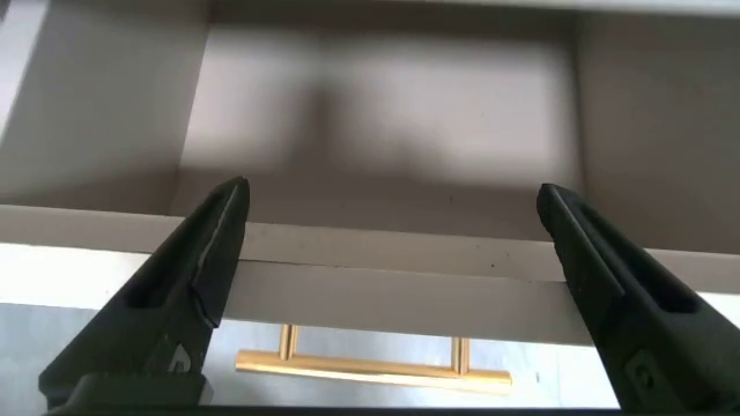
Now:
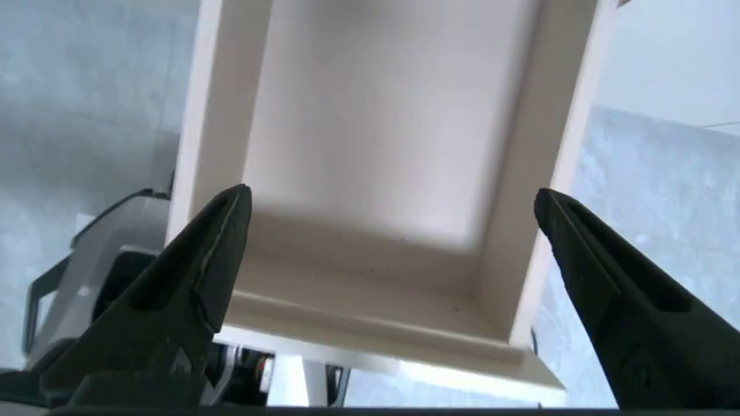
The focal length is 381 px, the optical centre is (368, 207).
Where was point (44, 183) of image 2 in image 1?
out of view
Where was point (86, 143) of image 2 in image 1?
out of view
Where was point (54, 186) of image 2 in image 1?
out of view
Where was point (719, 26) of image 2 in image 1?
out of view
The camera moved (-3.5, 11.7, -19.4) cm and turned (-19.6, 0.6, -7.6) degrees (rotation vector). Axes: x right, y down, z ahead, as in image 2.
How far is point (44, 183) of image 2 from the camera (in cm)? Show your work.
In image 1: out of view, so can't triangulate
Estimated depth ≈ 86.1 cm
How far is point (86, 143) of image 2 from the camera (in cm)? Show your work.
In image 1: out of view, so can't triangulate
Estimated depth ≈ 84.9 cm
